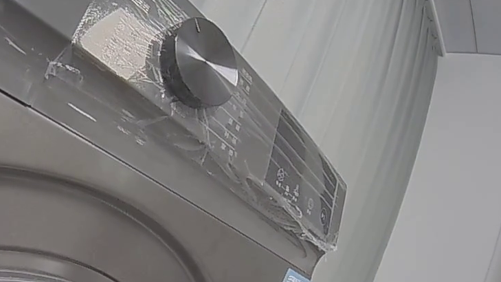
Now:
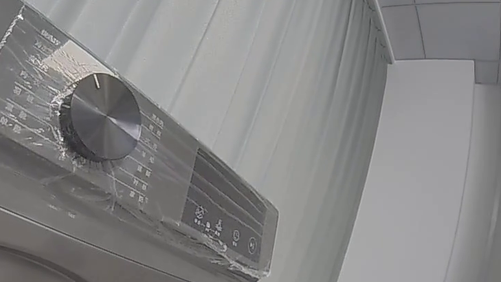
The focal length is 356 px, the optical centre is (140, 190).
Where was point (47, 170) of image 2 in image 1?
[145, 111]
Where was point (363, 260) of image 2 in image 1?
[403, 256]
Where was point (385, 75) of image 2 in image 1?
[436, 67]
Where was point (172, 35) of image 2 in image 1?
[228, 11]
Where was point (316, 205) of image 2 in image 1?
[361, 195]
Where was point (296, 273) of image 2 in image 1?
[336, 264]
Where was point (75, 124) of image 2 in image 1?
[179, 65]
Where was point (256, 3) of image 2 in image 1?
out of view
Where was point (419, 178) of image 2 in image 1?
[465, 176]
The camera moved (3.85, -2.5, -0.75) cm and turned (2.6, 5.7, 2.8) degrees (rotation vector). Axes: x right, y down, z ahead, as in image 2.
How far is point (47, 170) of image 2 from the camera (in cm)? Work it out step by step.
Same point in image 1: (145, 111)
Lens distortion: small
With the camera's turn undone = (145, 111) rotated by (-2.6, -5.7, -2.8) degrees = (106, 128)
Disparity in x = 106 - 47 = 59 px
Pixels from centre = 106 - 140 = -34 px
Depth = (focal length * move right - pixels from centre * move ahead) / disparity = (356 * 3.85 - (-34) * (-0.75)) / 59 = (1370.6 - 25.5) / 59 = 1345.1 / 59 = 22.8 cm
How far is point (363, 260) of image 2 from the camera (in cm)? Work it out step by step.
Same point in image 1: (403, 256)
Lens distortion: too large to triangulate
Estimated depth ≈ 218.1 cm
